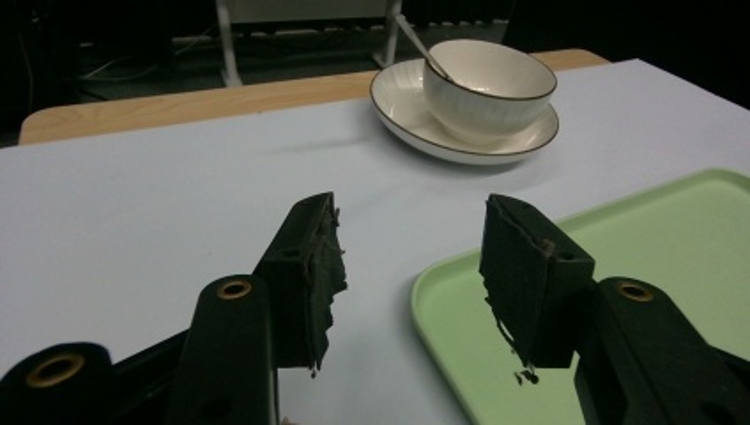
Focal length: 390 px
Q1. camera frame: the location of the saucer at column 397, row 94 relative to the bowl at column 485, row 105, as left/right, up/down, forward/back distances? [inches]
A1. left by 2.5 / up by 1.6 / forward by 4.1

Q2. Does the bowl at column 485, row 105 measure under 9 in across?
A2. yes

